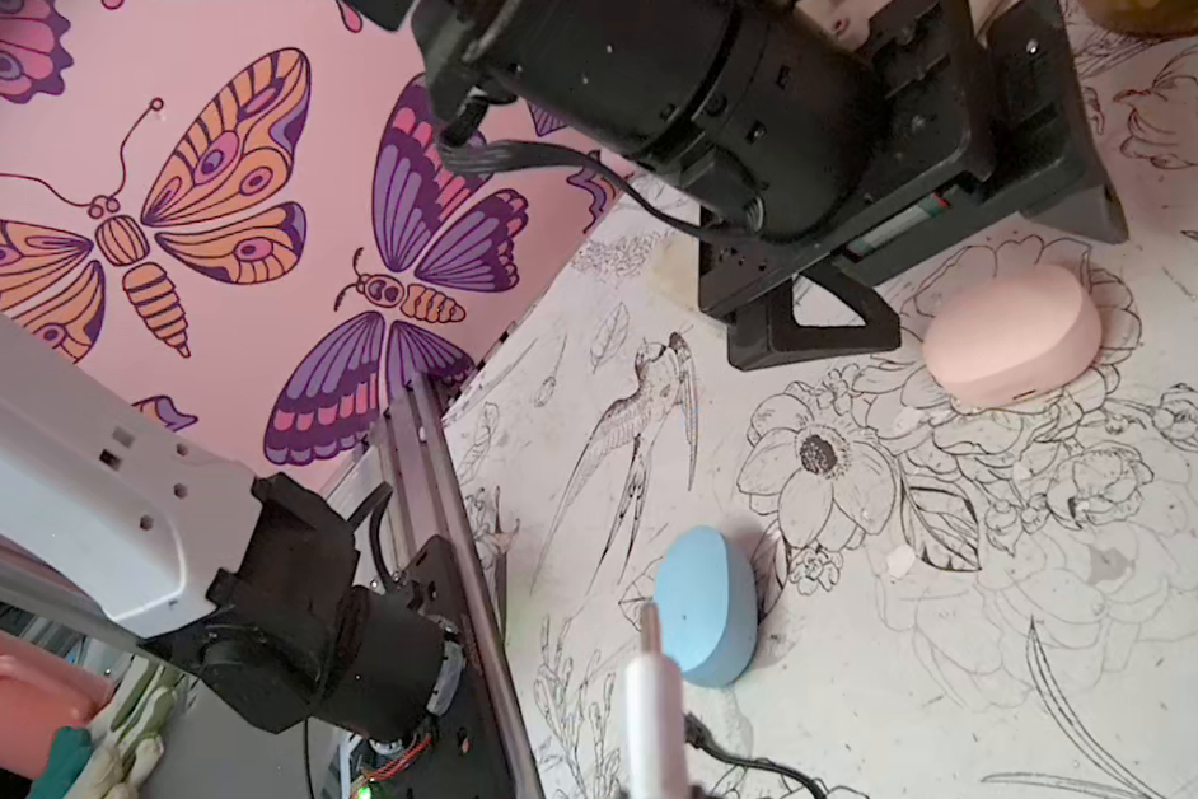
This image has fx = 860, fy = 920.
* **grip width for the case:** 4.3cm
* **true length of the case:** 6.3cm
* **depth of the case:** 30.6cm
